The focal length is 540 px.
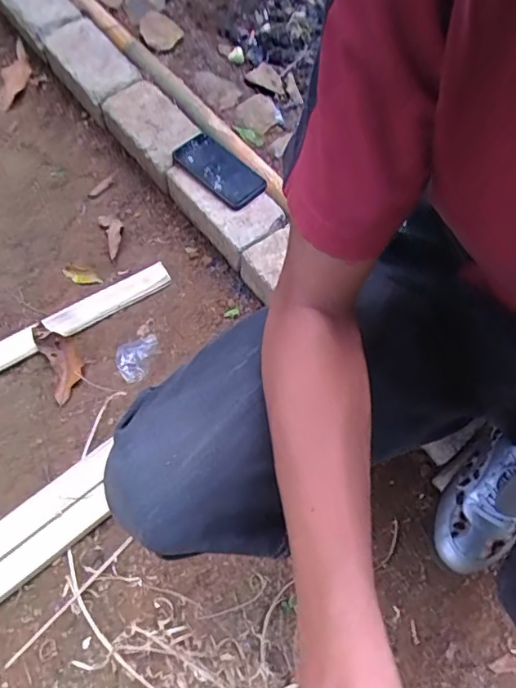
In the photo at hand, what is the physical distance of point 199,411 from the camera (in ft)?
1.242

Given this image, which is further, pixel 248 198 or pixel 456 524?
pixel 248 198

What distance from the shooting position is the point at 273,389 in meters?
0.352

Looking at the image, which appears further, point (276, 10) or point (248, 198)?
point (276, 10)

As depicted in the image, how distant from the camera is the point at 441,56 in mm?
227

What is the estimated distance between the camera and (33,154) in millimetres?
1013

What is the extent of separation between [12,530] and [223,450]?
1.573 ft

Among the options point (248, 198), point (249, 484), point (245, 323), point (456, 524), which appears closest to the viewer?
point (249, 484)

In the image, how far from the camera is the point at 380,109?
0.255 metres

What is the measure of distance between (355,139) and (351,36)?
0.047m

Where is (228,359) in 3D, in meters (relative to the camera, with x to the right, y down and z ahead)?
(-0.023, 0.012, 0.415)

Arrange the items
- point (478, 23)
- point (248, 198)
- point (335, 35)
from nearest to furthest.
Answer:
point (478, 23)
point (335, 35)
point (248, 198)

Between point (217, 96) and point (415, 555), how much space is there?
0.870m

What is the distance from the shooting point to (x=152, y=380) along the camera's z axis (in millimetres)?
838

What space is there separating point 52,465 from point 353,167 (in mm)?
644

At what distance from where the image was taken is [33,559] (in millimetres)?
694

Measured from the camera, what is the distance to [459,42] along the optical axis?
220mm

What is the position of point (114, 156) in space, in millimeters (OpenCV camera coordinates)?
(-270, -354, 1015)

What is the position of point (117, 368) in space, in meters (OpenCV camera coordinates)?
(-0.218, 0.039, 0.833)

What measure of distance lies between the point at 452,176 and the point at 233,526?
258mm

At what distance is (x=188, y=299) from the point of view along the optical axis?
2.901 ft

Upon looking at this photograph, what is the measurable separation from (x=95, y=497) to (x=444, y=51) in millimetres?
662

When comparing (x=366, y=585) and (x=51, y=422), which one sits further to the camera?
(x=51, y=422)
